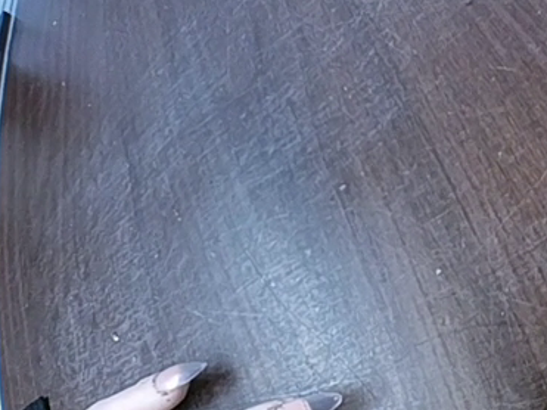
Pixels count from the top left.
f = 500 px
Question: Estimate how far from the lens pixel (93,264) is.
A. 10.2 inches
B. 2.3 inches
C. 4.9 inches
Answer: A. 10.2 inches

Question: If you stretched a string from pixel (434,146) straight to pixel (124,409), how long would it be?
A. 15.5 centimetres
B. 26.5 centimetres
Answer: A. 15.5 centimetres

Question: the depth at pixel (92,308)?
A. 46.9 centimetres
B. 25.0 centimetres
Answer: B. 25.0 centimetres

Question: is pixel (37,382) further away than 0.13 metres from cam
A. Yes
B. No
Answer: A. Yes

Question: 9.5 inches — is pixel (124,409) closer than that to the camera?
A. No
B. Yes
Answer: B. Yes

